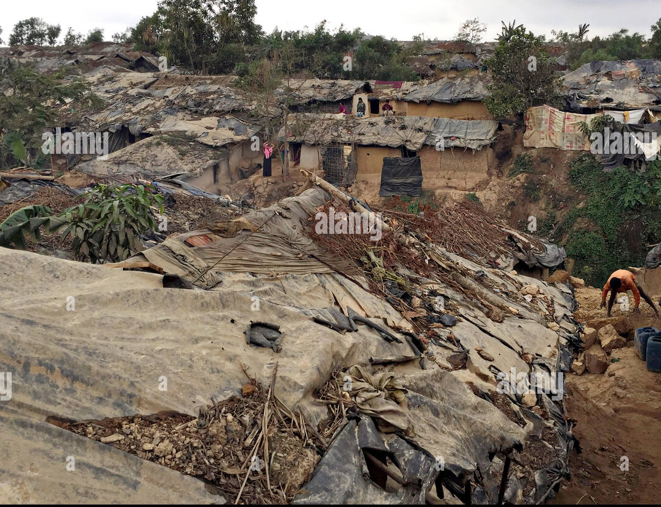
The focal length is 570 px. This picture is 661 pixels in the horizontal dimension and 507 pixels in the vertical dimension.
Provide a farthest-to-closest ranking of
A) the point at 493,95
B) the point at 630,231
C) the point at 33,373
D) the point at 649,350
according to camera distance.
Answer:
the point at 493,95
the point at 630,231
the point at 649,350
the point at 33,373

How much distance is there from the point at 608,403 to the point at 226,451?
7.58 metres

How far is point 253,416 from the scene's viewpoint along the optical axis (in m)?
4.35

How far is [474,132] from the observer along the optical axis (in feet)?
75.5

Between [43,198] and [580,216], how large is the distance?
17061mm

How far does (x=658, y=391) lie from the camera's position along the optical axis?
9.51 m

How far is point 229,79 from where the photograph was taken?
29626 mm

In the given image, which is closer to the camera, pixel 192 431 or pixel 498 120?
pixel 192 431

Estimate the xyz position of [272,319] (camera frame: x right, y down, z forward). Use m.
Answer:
(-0.56, 0.64, 5.61)

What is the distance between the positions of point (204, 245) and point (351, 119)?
61.8 ft

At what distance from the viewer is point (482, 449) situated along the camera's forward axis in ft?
17.8

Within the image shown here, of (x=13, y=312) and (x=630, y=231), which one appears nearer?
(x=13, y=312)

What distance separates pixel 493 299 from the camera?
10.1 m

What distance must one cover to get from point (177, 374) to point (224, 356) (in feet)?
1.48

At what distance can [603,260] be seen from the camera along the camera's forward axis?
18941mm

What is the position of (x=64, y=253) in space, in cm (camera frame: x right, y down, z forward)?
(-389, 0, 853)

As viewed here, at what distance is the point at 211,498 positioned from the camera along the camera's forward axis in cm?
369

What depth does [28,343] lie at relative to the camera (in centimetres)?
420

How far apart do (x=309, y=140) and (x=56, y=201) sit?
14.4 m

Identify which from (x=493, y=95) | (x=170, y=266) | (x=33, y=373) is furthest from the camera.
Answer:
(x=493, y=95)

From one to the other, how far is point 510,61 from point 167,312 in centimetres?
2093

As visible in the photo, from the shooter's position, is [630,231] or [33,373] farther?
[630,231]

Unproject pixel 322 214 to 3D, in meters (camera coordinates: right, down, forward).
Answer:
(-0.12, -0.64, 9.34)
